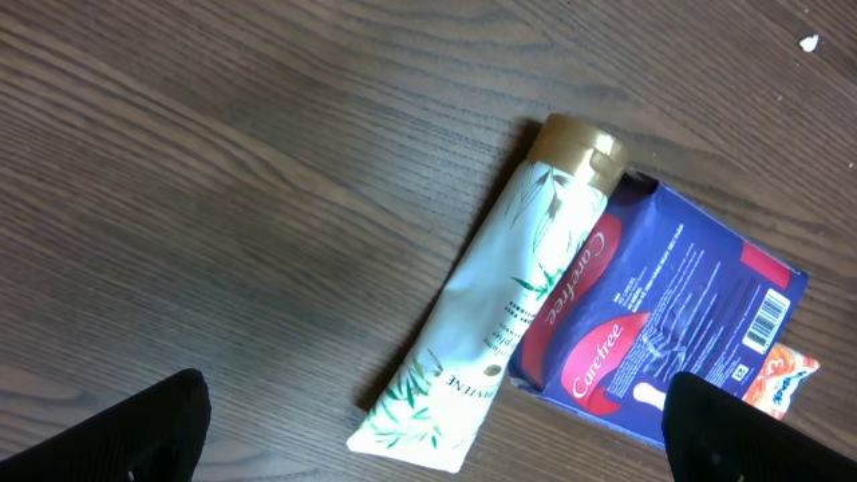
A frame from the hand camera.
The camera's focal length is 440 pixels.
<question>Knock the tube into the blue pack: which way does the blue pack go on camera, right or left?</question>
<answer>right</answer>
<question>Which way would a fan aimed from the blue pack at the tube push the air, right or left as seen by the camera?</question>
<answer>left</answer>
